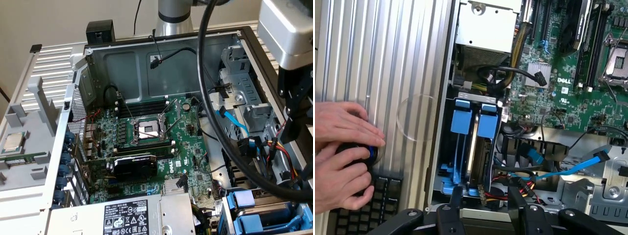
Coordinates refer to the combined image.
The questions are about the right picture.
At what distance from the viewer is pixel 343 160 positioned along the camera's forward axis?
11.90 inches

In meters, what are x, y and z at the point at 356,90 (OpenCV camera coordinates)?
(-0.228, -0.059, 0.377)

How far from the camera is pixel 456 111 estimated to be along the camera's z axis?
0.743 feet

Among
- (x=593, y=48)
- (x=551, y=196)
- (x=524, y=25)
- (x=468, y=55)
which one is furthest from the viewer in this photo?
(x=593, y=48)

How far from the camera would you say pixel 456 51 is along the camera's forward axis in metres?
0.232

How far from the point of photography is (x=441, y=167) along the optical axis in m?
0.267

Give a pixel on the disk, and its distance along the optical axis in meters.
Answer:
(475, 146), 0.239 meters

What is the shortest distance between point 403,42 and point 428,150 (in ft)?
0.722

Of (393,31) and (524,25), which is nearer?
(524,25)

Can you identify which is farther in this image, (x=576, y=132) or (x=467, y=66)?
(x=576, y=132)

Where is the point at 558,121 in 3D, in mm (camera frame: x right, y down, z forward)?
(172, 3, 378)

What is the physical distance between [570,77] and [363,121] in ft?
1.328

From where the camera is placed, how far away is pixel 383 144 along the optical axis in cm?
36.8

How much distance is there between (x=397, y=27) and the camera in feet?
1.220

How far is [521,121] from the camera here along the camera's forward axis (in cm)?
36.9

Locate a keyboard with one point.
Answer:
(363, 210)

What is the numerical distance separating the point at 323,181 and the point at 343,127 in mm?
91

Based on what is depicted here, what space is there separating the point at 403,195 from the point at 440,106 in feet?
0.903

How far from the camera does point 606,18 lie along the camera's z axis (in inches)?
14.09
